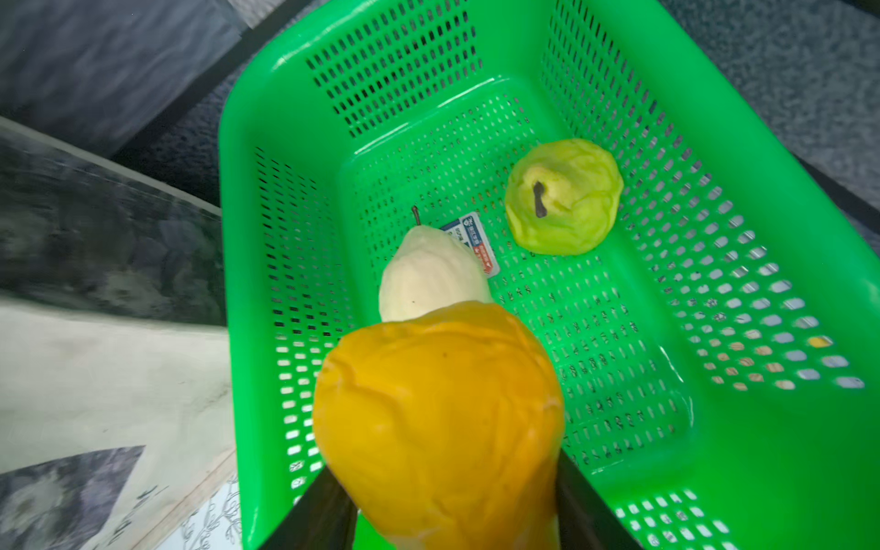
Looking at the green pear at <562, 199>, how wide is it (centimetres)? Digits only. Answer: 6.6
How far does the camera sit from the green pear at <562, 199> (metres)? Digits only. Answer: 0.155
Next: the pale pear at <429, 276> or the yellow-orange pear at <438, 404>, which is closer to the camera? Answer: yellow-orange pear
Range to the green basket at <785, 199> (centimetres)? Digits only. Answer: 11.6
